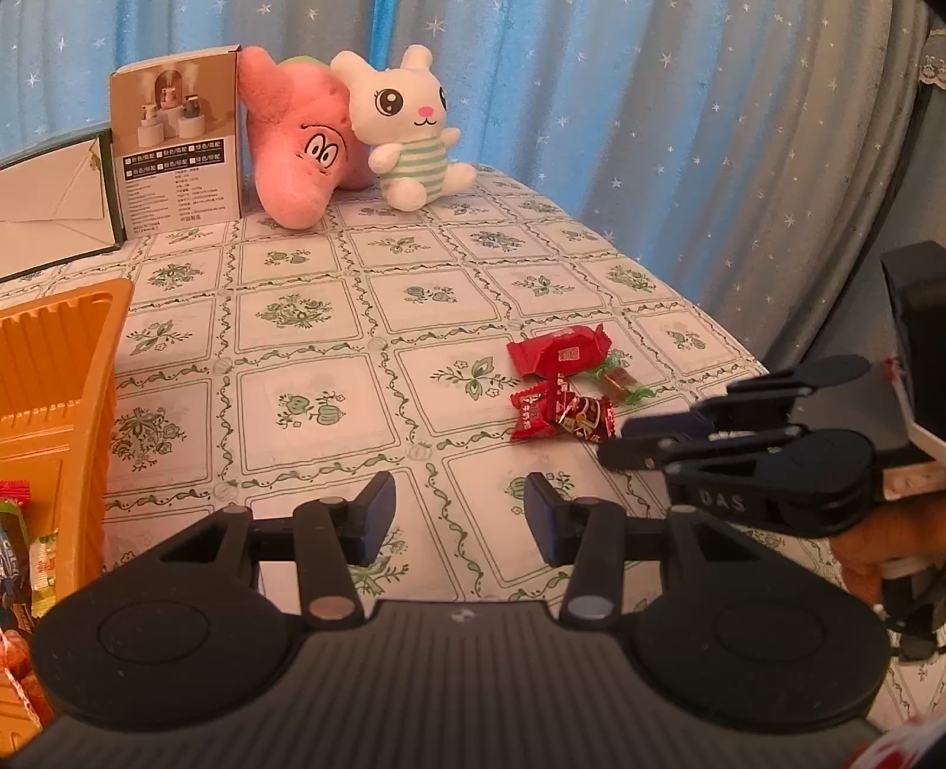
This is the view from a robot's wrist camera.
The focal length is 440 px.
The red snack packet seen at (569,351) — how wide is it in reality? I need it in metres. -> About 0.029 m across.
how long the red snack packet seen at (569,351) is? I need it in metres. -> Estimated 0.066 m.
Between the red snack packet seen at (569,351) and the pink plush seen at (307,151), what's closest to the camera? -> Going with the red snack packet.
